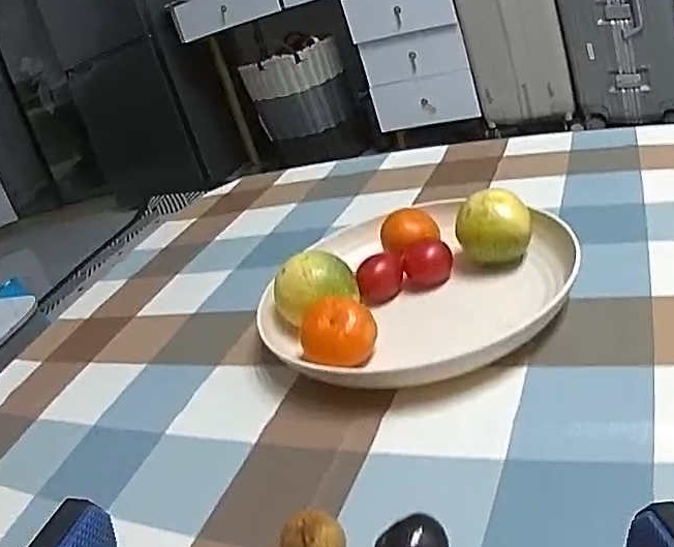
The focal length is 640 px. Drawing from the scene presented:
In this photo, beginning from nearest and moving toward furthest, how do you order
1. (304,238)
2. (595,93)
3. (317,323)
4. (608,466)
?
(608,466) → (317,323) → (304,238) → (595,93)

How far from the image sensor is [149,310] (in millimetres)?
468

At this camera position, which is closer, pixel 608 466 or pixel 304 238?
pixel 608 466

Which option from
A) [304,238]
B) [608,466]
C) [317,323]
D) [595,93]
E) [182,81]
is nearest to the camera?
[608,466]

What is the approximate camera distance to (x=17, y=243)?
2822mm

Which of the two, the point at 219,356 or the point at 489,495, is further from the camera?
the point at 219,356

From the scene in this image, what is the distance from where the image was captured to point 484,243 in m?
0.348

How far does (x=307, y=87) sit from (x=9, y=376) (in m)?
1.773

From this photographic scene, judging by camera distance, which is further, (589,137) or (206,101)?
(206,101)

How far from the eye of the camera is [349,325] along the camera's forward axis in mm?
309

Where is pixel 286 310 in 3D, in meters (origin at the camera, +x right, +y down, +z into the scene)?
(-0.027, 0.020, 0.347)

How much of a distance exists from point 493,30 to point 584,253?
1.645m

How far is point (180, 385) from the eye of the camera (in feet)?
1.176

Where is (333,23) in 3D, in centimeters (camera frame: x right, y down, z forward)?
(-2.0, -85.7, 206.0)

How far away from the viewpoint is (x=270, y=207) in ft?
1.934

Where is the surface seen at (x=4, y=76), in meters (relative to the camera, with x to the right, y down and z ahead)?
(-1.463, -0.896, 2.439)

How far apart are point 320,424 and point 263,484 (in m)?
0.041

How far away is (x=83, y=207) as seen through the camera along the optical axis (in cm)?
273.9

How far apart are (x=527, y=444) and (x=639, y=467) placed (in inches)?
1.88

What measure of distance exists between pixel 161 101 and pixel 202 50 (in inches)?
9.66

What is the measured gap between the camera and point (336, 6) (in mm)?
2004

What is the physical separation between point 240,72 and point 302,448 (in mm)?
2073

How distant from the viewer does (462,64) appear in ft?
6.227
